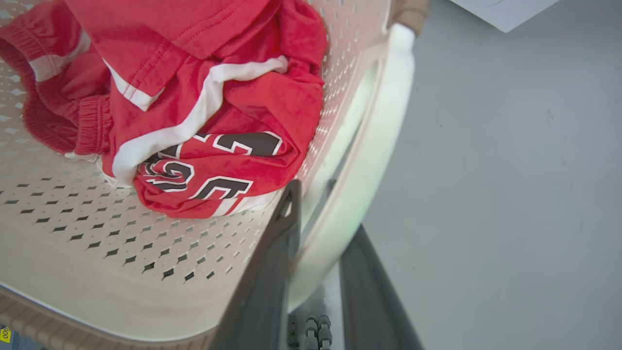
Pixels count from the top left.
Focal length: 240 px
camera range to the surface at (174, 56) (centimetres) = 16.3
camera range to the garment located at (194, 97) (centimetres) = 16.8
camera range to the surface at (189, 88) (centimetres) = 16.7
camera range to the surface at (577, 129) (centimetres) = 34.5
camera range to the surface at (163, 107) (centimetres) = 16.8
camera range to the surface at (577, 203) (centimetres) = 35.0
